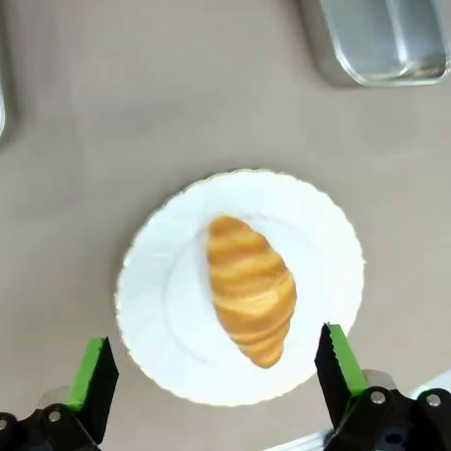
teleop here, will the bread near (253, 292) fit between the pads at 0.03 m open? nope
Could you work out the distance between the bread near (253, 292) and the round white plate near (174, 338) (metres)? 0.085
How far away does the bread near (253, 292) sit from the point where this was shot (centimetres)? 26.9
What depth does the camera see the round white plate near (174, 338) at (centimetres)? 30.7
